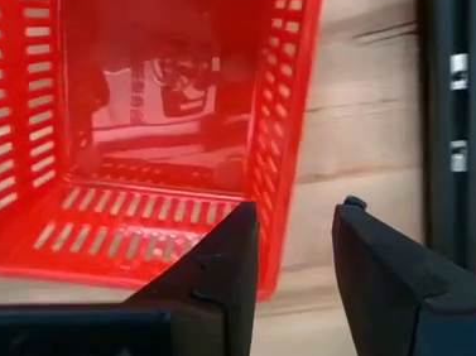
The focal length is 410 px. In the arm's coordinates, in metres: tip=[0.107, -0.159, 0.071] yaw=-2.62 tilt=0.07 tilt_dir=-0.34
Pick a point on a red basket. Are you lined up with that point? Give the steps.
Red basket: at (120, 30)
Going straight down, the gripper lands at: (293, 179)
Gap right in the picture ≈ -0.075 m
Gap up in the picture ≈ 0.046 m
Picture right, in the arm's axes = (cos(yaw), sin(yaw)) = (cos(-2.62), sin(-2.62)) = (-0.867, -0.498)
Picture up, in the arm's axes = (-sin(yaw), cos(yaw)) = (0.498, -0.867)
Move = gap right × picture right + gap up × picture up = -0.075 × (-0.867, -0.498) + 0.046 × (0.498, -0.867) = (0.088, -0.003) m
Goal = tip + move = (0.107, -0.159) + (0.088, -0.003) = (0.195, -0.162) m
Length of the move = √(0.088² + (-0.003)²) = 0.088 m
Lined up (within 0.02 m)? 0.088 ≥ 0.02, so no
